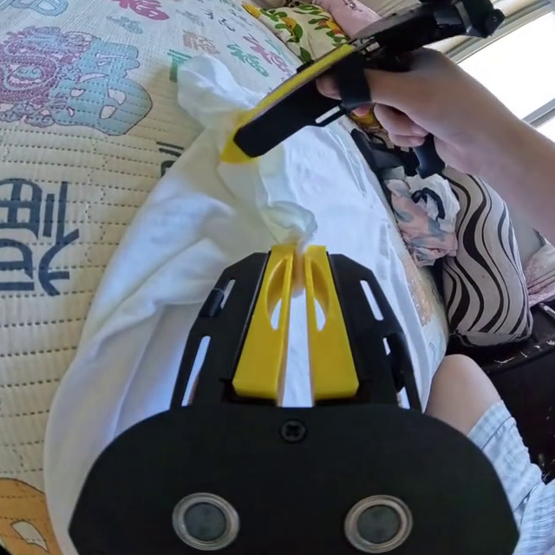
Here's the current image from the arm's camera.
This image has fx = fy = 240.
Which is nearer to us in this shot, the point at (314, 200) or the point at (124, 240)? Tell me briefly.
Pretty sure it's the point at (124, 240).
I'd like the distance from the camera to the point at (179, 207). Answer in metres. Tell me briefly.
0.202 m.
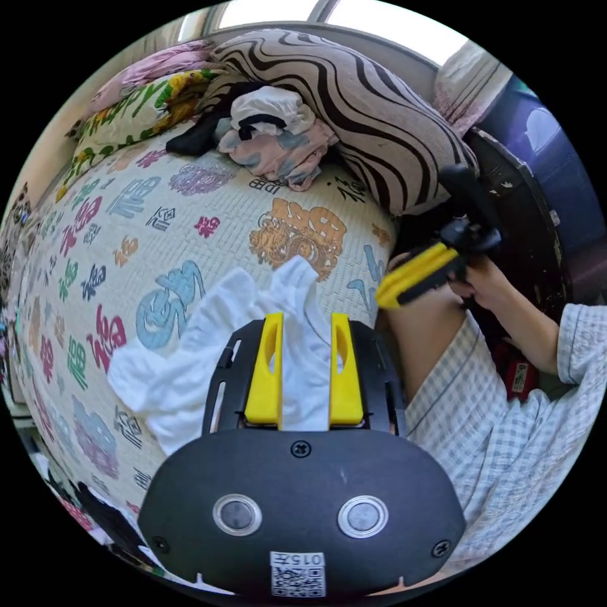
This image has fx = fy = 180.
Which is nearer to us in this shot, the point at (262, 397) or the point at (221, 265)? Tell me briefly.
Pretty sure it's the point at (262, 397).
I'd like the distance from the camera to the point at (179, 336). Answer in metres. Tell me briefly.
0.277 m.
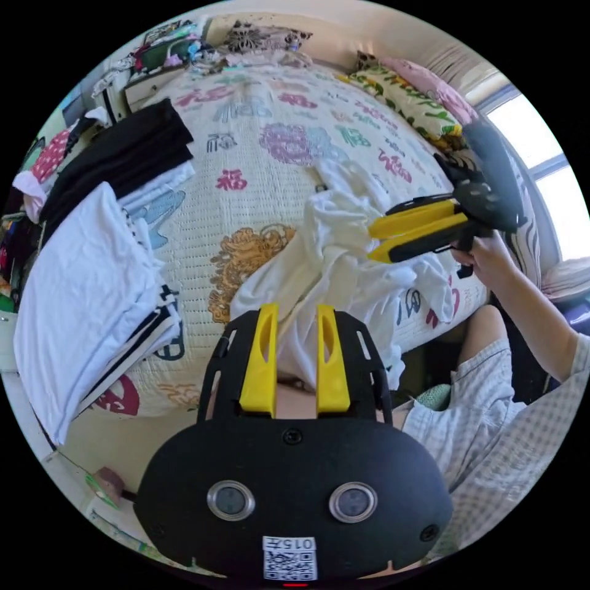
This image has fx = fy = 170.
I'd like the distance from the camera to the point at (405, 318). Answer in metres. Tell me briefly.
0.333 m.
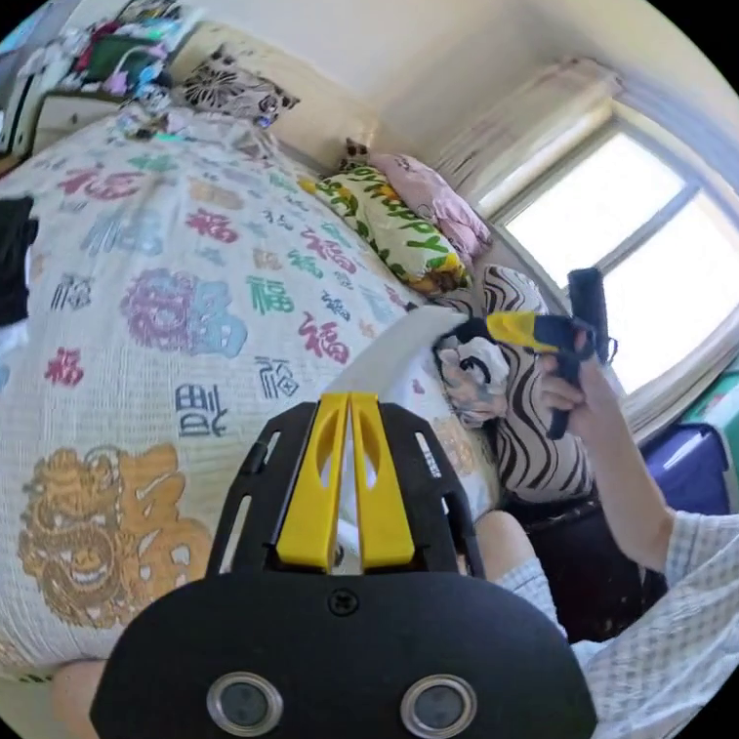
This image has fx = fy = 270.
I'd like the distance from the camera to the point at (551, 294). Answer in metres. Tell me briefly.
1.524 m.
